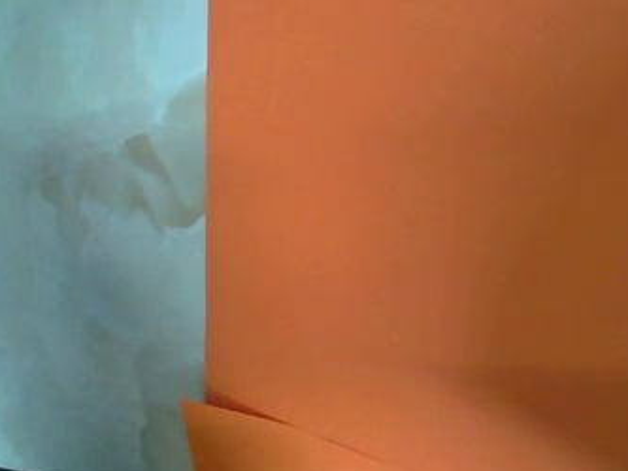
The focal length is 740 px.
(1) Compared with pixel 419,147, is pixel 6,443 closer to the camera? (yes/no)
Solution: no
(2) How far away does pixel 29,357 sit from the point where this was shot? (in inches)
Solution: It's about 7.8 inches away.
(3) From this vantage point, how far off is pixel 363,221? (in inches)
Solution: 4.7 inches.
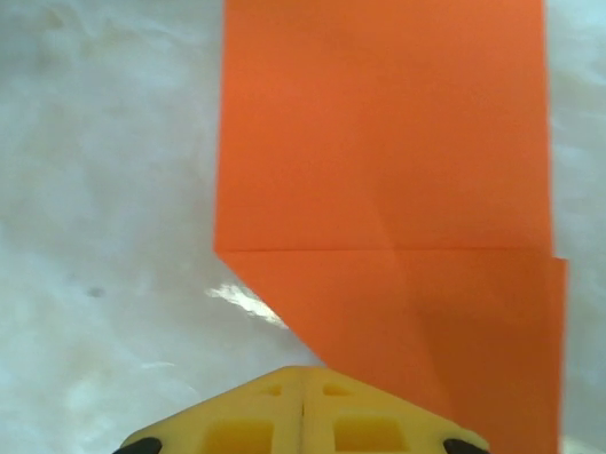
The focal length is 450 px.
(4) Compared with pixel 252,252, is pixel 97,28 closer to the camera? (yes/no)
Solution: no
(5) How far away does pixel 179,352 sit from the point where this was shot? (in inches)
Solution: It's about 5.6 inches away.
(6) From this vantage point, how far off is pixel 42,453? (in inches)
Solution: 5.4 inches.
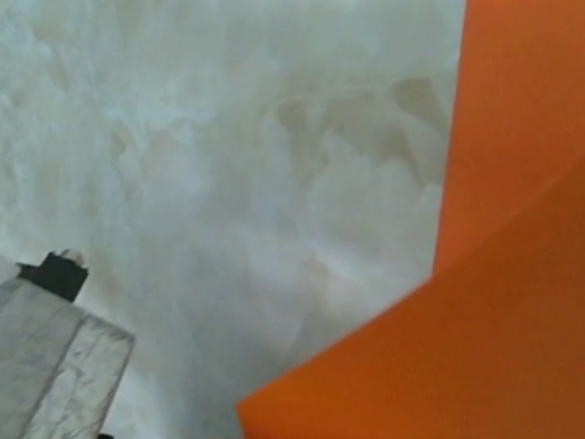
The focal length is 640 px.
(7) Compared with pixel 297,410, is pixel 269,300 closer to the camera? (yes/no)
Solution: no
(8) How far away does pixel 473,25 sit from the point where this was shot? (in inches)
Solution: It's about 4.4 inches away.
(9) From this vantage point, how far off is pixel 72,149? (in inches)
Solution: 10.2 inches.
